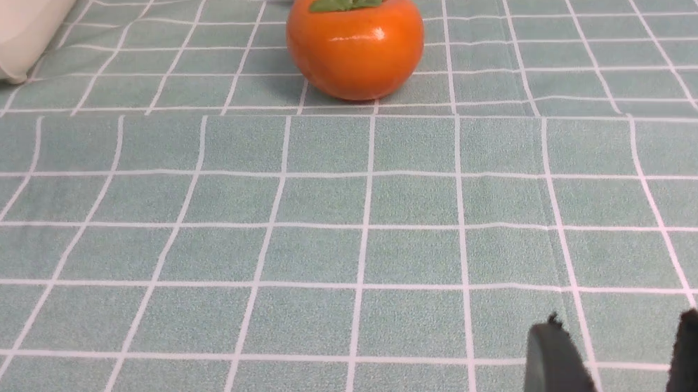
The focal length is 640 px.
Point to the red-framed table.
red-framed table not found
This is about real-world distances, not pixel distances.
Distance of the point at [569, 369] relative to the point at [366, 233]? No need to be exact. Say it as you would aloud.
nine inches
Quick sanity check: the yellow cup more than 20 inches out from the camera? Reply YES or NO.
no yellow cup visible
Can you see an orange persimmon? Reply YES or NO.
YES
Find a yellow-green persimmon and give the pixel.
not in the image
How far does the point at [259, 342] sit from the point at [447, 97]? No need to be exact. Say it as you would aloud.
eight inches
